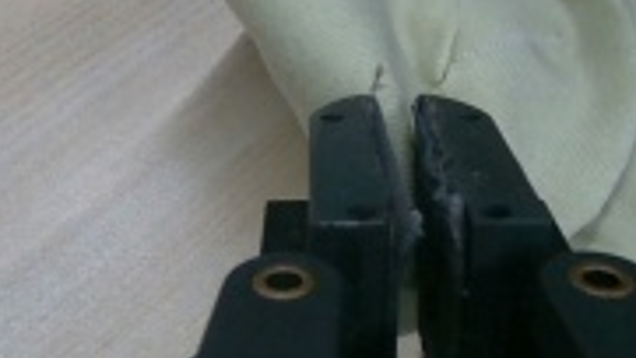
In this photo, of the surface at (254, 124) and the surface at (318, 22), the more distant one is the surface at (254, 124).
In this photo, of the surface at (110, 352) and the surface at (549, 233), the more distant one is the surface at (110, 352).
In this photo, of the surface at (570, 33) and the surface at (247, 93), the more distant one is the surface at (247, 93).
